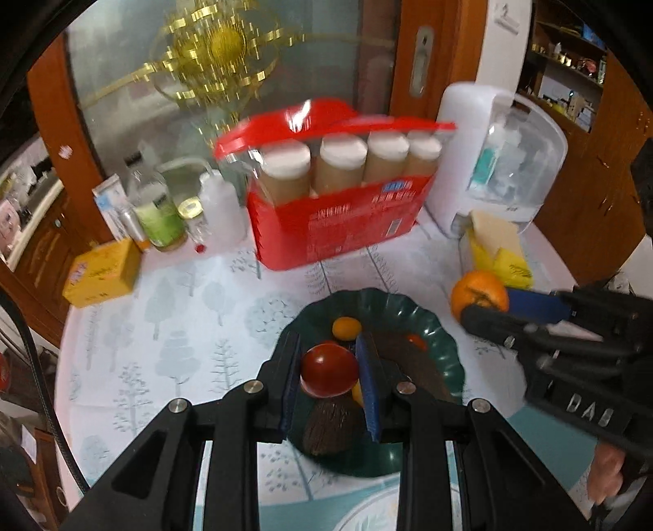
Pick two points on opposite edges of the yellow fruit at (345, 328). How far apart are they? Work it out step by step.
Real size ~ 3.7 cm
Opposite edges: (332, 328), (361, 328)
Size in the image = 361 - 332 = 29 px
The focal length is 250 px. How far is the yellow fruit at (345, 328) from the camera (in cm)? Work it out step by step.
Depth = focal length * real size / size in the image = 250 * 3.7 / 29 = 31.9 cm
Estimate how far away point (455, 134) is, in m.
0.316
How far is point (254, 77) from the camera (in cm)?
31.2
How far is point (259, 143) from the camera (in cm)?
21.9
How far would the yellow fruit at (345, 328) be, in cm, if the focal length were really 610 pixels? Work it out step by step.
Depth = focal length * real size / size in the image = 610 * 3.7 / 29 = 77.8 cm
